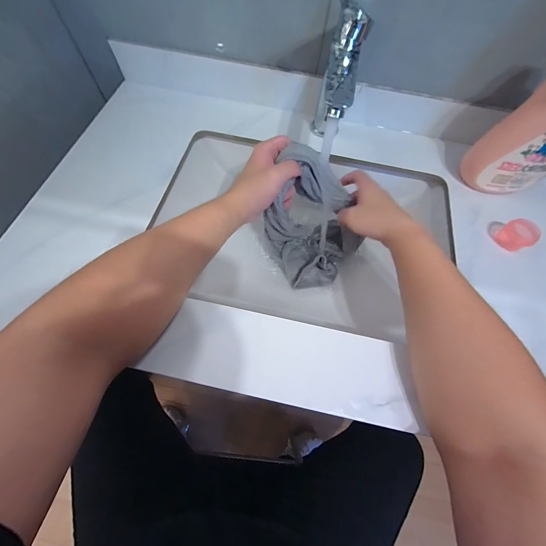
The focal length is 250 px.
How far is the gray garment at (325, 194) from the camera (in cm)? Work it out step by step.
Opposite edges: (289, 143), (330, 284)
Physical size ≈ 23.4 cm
Apparent size = √((330 − 289)² + (284 − 143)²) = 147 px
Distance from the camera = focal length × physical size ÷ apparent size = 250 × 23.4 ÷ 147 = 39.8 cm
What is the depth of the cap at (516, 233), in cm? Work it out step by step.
Opposite edges: (494, 242), (538, 227)
Physical size ≈ 6.6 cm
Apparent size = √((538 − 494)² + (242 − 227)²) = 46 px
Distance from the camera = focal length × physical size ÷ apparent size = 250 × 6.6 ÷ 46 = 35.9 cm
